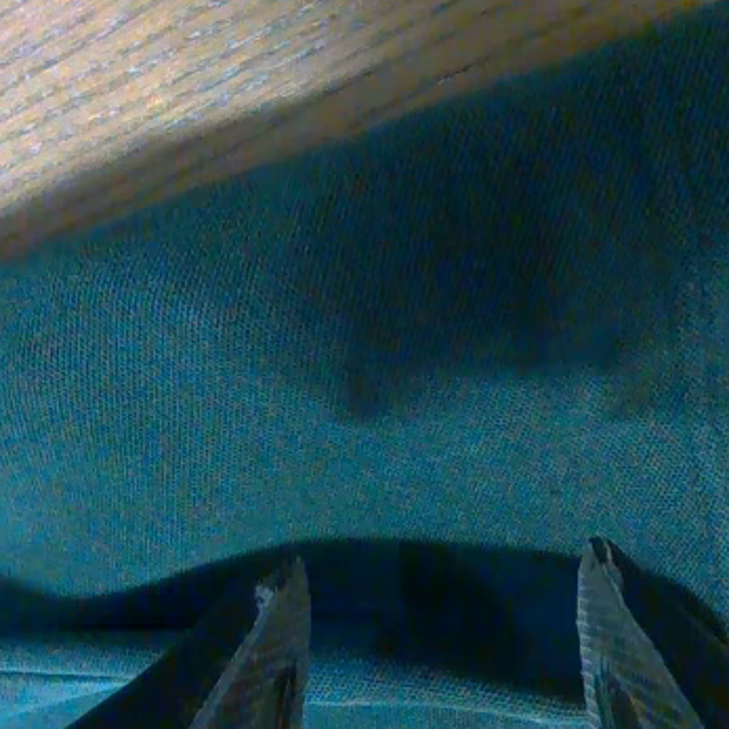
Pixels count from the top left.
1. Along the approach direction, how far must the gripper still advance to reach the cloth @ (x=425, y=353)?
The approach depth from the fingertips to the cloth @ (x=425, y=353) is about 3.9 cm.
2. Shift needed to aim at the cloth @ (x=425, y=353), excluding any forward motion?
Depth aside, aligning with the cloth @ (x=425, y=353) needs a move of 0.3 cm left and 1.9 cm up.
